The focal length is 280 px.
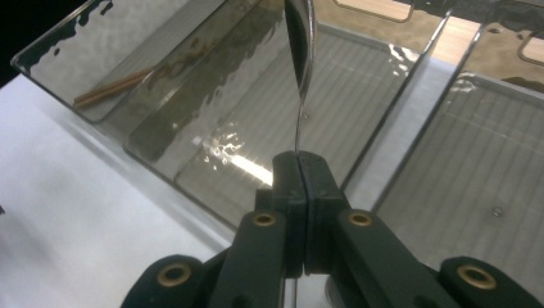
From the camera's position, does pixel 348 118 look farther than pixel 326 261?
Yes

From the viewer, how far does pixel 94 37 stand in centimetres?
32.3

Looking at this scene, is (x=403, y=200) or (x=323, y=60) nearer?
(x=403, y=200)

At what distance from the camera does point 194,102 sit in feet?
0.804

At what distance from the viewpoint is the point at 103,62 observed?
0.345 meters

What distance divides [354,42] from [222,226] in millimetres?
248

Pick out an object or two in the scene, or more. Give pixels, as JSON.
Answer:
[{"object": "spoon", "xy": [302, 66]}]

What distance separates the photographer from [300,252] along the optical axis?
8.1 cm

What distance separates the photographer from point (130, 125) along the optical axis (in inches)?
9.53

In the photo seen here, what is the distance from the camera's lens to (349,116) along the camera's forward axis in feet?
0.904

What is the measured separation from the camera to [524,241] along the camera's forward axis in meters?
0.202

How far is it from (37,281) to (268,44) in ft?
1.051

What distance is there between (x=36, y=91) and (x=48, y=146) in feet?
0.338

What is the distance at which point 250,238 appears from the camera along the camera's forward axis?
2.55 inches

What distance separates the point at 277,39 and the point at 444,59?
18.1 centimetres

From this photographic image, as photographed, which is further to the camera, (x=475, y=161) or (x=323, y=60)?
(x=323, y=60)

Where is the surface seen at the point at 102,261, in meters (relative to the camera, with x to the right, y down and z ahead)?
(-0.150, 0.095, 0.245)

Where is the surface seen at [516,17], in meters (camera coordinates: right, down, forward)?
(0.192, -0.107, 0.218)
